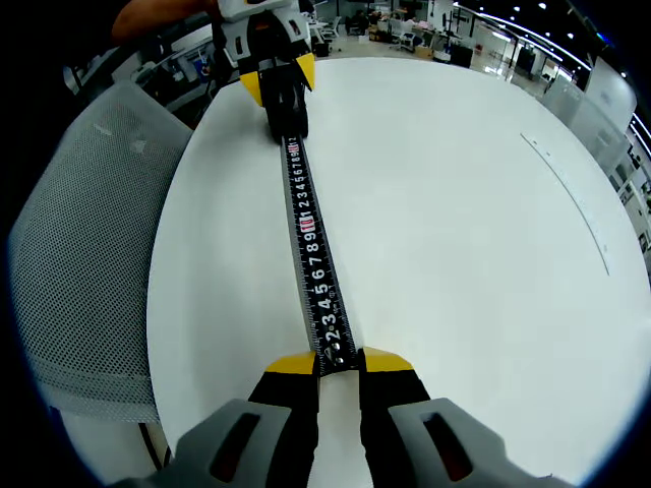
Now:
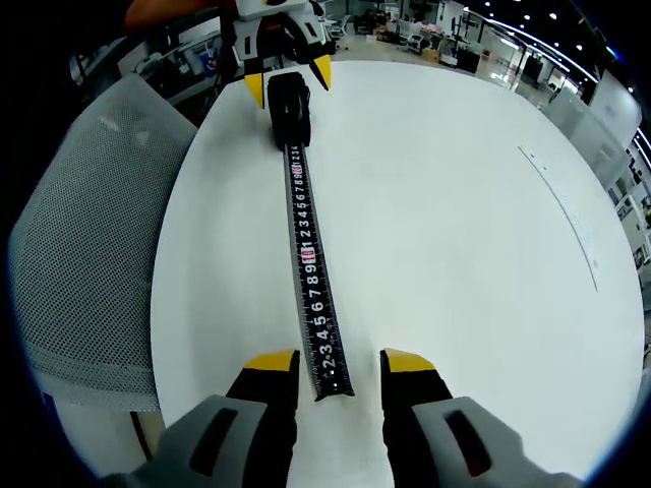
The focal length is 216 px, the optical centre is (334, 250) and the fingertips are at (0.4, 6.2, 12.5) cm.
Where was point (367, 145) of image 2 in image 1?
[366, 138]
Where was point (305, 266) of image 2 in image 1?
[309, 260]
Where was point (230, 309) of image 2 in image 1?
[230, 312]
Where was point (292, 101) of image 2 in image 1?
[286, 90]
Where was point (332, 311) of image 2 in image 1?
[341, 308]
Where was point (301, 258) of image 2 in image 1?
[304, 252]
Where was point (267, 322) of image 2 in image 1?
[269, 325]
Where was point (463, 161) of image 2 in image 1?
[464, 150]
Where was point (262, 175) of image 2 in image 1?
[259, 172]
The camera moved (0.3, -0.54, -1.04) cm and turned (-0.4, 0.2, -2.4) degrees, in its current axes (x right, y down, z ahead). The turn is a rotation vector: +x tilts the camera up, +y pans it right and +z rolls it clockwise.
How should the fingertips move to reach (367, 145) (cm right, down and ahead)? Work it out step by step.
Same point in image 1: (366, 138)
Lens distortion: small
Corrected for the turn = (366, 138) rotated by (0.4, -0.2, 2.4) degrees = (370, 138)
Shift in y = 138 - 145 = -7 px, too small to triangulate
Depth ≈ 23.9 cm
Right of the camera ≈ 4.1 cm
Down from the camera ≈ -12.8 cm
Offset = (right, down, depth) - fingertips = (4.1, -12.8, 23.9) - (0.4, 6.2, 12.5) = (3.7, -19.0, 11.4) cm
Between the fingers? no
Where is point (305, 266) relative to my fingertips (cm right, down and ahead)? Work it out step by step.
Same point in image 1: (309, 260)
Lens distortion: small
Corrected for the turn = (309, 260) rotated by (0.4, -0.2, 2.4) degrees = (308, 257)
Shift in y = 257 - 266 = -9 px, too small to triangulate
Depth ≈ 16.1 cm
Right of the camera = (x - centre x) · depth / focal length = (305 - 334) · 16.1 / 216 = -2.2 cm
Down from the camera = (y - centre y) · depth / focal length = (266 - 250) · 16.1 / 216 = 1.2 cm
Offset = (right, down, depth) - fingertips = (-2.2, 1.2, 16.1) - (0.4, 6.2, 12.5) = (-2.6, -5.0, 3.6) cm
Between the fingers? no
